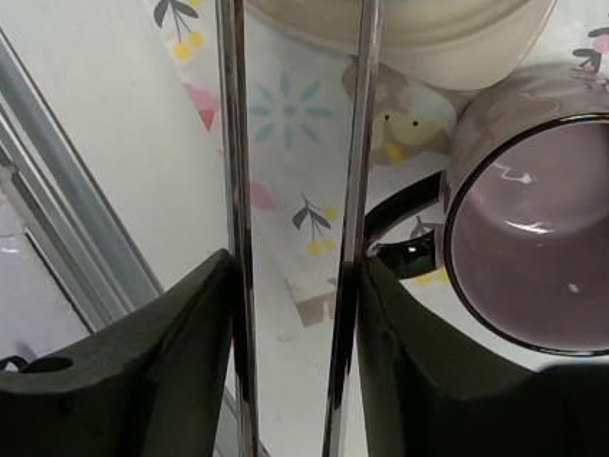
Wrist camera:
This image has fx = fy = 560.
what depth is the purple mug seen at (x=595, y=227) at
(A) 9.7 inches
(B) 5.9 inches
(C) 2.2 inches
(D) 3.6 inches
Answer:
A
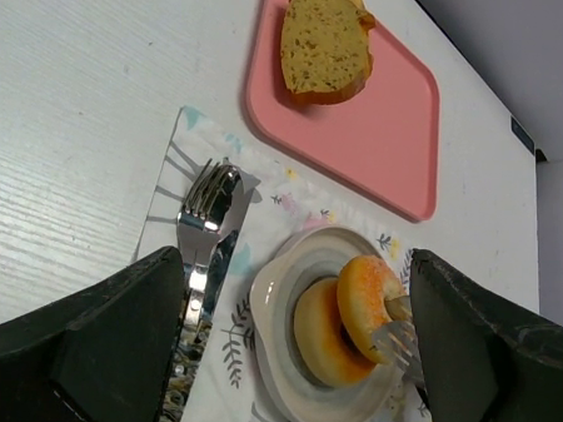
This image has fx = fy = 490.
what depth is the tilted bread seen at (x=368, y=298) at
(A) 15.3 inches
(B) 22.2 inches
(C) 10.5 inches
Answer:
A
